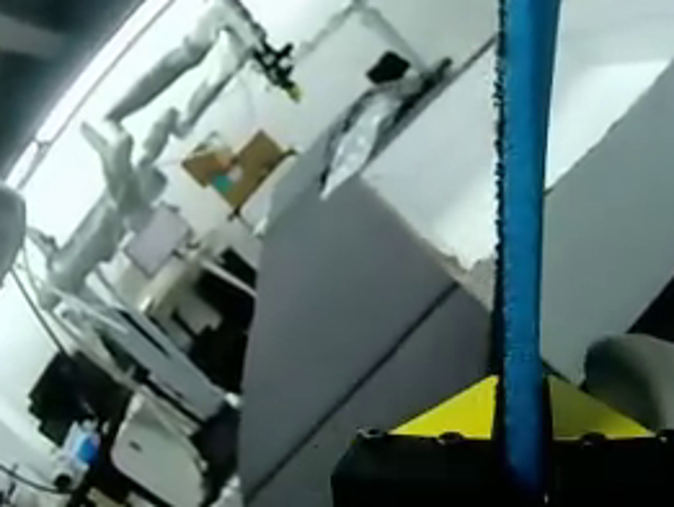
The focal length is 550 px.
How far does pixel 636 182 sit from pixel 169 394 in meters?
2.152

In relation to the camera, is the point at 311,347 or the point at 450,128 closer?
the point at 450,128

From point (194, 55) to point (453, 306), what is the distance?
1.291m

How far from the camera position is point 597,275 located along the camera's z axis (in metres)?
0.259

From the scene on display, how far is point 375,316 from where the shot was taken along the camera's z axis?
23.01 inches

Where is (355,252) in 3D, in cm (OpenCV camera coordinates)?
(2.7, -0.2, 81.2)

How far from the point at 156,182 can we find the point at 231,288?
2.917 metres

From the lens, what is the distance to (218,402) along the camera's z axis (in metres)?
2.130

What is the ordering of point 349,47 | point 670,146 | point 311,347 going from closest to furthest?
point 670,146 → point 311,347 → point 349,47

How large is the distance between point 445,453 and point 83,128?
4.880 ft

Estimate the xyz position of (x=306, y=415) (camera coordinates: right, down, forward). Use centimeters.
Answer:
(-4.0, 16.6, 55.9)

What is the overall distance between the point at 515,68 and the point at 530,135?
0.010 m

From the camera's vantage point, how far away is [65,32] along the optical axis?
439.5 centimetres

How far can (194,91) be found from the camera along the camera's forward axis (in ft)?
7.616

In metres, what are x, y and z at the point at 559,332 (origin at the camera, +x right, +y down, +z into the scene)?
(0.113, 0.043, 0.266)

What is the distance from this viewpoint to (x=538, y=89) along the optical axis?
7.1 centimetres

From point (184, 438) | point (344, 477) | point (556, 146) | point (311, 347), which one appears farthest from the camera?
point (184, 438)

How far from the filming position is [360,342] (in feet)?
1.869

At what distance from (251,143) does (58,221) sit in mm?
2193

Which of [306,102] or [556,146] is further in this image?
[306,102]

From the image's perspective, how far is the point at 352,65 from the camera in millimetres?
4439

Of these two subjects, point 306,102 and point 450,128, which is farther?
point 306,102

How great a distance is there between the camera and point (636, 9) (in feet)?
1.325
